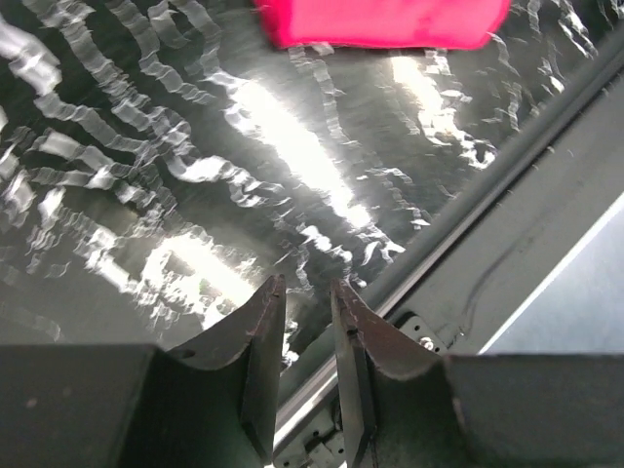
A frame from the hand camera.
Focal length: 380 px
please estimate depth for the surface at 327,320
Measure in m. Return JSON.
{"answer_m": 0.347}

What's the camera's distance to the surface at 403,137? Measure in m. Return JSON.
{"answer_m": 0.326}

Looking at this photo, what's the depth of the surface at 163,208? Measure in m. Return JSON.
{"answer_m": 0.275}

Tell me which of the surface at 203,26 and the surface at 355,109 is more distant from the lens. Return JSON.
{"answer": "surface at 355,109"}

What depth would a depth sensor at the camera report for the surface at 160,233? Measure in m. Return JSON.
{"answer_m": 0.279}

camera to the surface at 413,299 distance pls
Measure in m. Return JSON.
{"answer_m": 0.374}

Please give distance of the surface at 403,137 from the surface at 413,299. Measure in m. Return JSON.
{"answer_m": 0.156}

